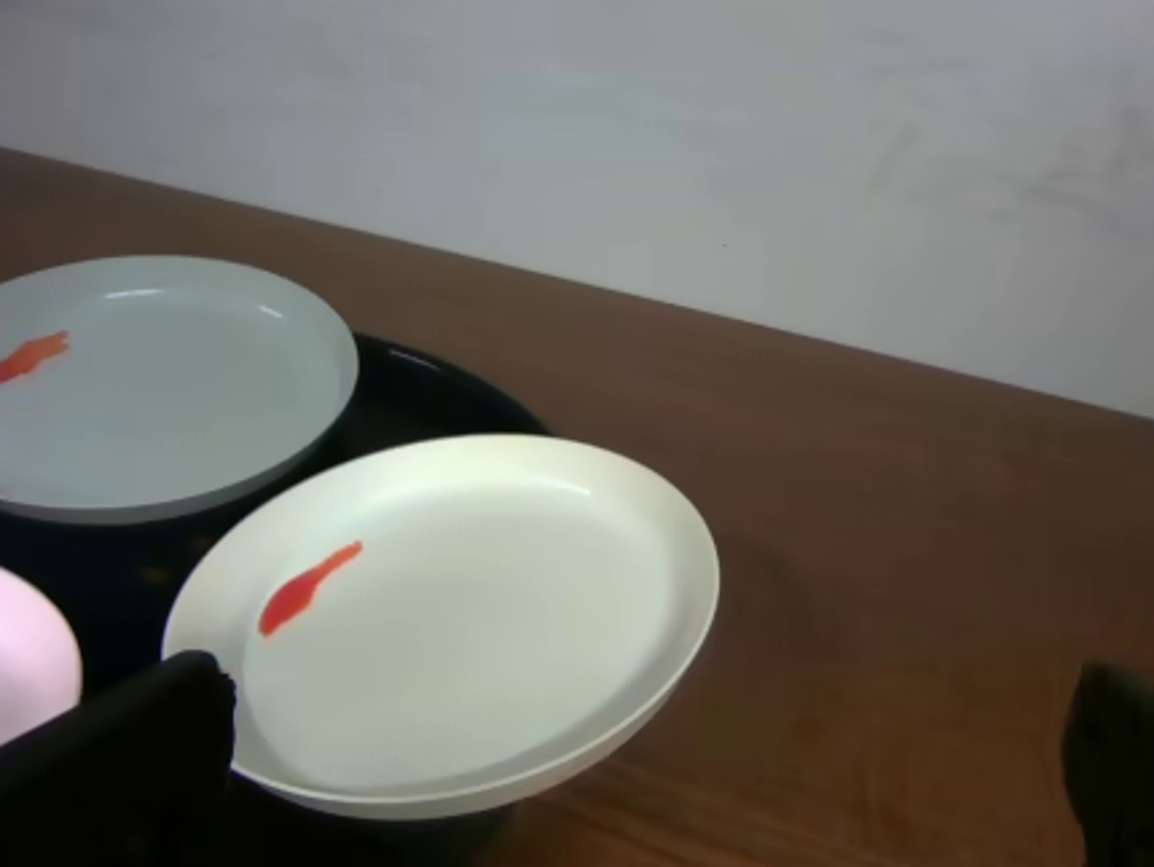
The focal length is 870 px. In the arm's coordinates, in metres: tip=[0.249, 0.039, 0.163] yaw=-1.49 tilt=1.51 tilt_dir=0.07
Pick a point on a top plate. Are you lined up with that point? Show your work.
Top plate: pixel (119, 422)
Going straight down, the gripper lands: below the image
Gap right in the image ~ -0.224 m
Gap up in the image ~ 0.276 m
Image right, in the arm's axes = (cos(yaw), sin(yaw)) = (cos(-1.49), sin(-1.49)) = (0.081, -0.997)
Image up, in the arm's axes = (-sin(yaw), cos(yaw)) = (0.997, 0.081)
Move = gap right * image right + gap up * image up = -0.224 * (0.081, -0.997) + 0.276 * (0.997, 0.081) = (0.257, 0.246) m
Goal = tip + move = (0.249, 0.039) + (0.257, 0.246) = (0.506, 0.285) m
Length of the move = sqrt(0.257**2 + 0.246**2) = 0.356 m
Lined up (within 0.02 m)? 0.356 >= 0.02, so no
